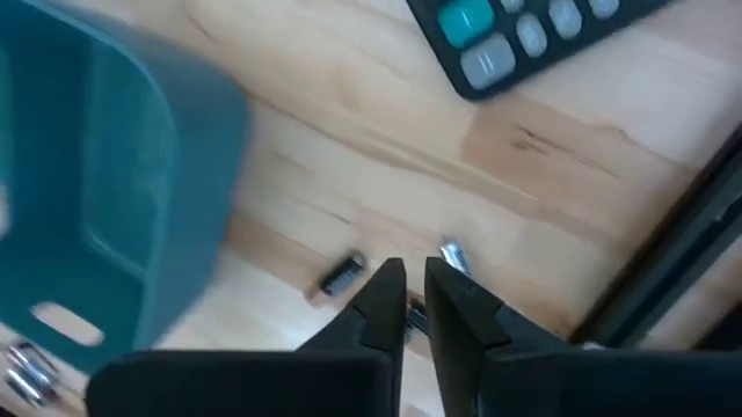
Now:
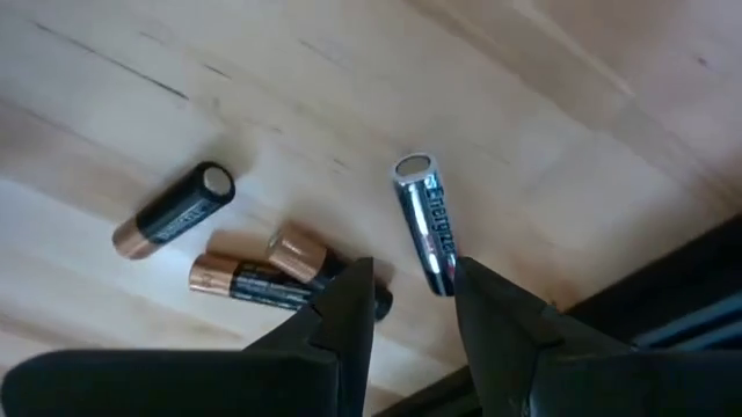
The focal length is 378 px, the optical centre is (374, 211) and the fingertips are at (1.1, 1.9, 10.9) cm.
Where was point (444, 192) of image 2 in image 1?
[464, 253]
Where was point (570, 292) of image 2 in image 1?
[565, 322]
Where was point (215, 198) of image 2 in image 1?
[359, 266]
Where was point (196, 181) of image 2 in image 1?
[350, 260]
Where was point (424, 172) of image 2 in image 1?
[452, 243]
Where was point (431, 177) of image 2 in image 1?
[454, 245]
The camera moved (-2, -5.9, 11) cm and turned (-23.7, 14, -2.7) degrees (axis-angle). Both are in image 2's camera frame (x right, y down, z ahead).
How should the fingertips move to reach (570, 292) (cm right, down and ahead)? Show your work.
Same point in image 1: (565, 322)
Lens distortion: small
Corrected for the turn = (565, 322) rotated by (23.7, -14, 2.7) degrees = (453, 165)
Parallax in y = 165 - 292 = -127 px
Pixels from centre = 165 - 211 = -46 px
Depth = (focal length · move down - pixels from centre · move ahead) / parallax = (378 · (-5.9) - (-46) · 11) / (-127) = (-2230.2 - (-506)) / (-127) = -1724.2 / (-127) = 13.6 cm
Right of the camera = (x - centre x) · depth / focal length = (570 - 374) · 13.6 / 378 = 7.1 cm
Down from the camera = (y - centre y) · depth / focal length = (292 - 211) · 13.6 / 378 = 2.9 cm
From the fingertips = (right, down, depth) - fingertips = (7.1, 2.9, 13.6) - (1.1, 1.9, 10.9) = (6.0, 1.0, 2.7) cm
Would closing now pinch that exact spot? no
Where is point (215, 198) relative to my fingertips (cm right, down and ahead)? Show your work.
Same point in image 1: (359, 266)
Lens distortion: small
Corrected for the turn = (359, 266) rotated by (23.7, -14, 2.7) degrees = (262, 102)
Parallax in y = 102 - 198 = -96 px
Pixels from centre = 102 - 211 = -109 px
Depth = (focal length · move down - pixels from centre · move ahead) / parallax = (378 · (-5.9) - (-109) · 11) / (-96) = (-2230.2 - (-1199)) / (-96) = -1031.2 / (-96) = 10.7 cm
Right of the camera = (x - centre x) · depth / focal length = (215 - 374) · 10.7 / 378 = -4.5 cm
Down from the camera = (y - centre y) · depth / focal length = (198 - 211) · 10.7 / 378 = -0.4 cm
From the fingertips = (right, down, depth) - fingertips = (-4.5, -0.4, 10.7) - (1.1, 1.9, 10.9) = (-5.6, -2.3, -0.2) cm
Would closing now pinch that exact spot? no
